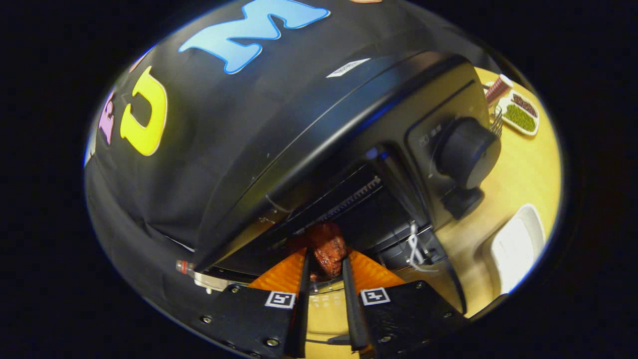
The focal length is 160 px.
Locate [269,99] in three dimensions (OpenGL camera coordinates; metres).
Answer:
(-0.107, 0.202, -0.288)

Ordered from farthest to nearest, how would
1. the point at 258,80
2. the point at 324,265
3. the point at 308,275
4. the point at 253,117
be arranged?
the point at 253,117
the point at 258,80
the point at 324,265
the point at 308,275

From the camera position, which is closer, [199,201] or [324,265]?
[324,265]

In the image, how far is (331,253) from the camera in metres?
0.113

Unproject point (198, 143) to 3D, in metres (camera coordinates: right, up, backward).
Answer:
(-0.314, 0.114, -0.312)

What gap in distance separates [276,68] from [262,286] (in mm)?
383

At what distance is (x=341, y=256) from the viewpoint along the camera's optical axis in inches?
4.37

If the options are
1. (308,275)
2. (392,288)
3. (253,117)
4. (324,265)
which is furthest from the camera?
(253,117)

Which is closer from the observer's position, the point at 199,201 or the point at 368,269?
the point at 368,269

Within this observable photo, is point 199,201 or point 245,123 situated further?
point 199,201

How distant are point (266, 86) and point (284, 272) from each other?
1.176 ft

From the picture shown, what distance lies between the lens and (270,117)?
1.028 ft

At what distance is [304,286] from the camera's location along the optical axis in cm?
7.5

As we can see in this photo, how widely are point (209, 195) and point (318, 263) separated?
0.466 meters

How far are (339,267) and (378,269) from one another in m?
0.033

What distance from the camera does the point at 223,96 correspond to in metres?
0.255

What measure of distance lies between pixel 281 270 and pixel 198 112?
1.333 ft

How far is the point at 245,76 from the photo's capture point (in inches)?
9.35

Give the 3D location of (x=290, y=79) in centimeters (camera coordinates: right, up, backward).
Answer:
(-6.0, 24.5, -26.2)

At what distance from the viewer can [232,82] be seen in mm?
239

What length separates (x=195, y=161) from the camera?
0.342 metres

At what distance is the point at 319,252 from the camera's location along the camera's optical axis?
11.6 centimetres
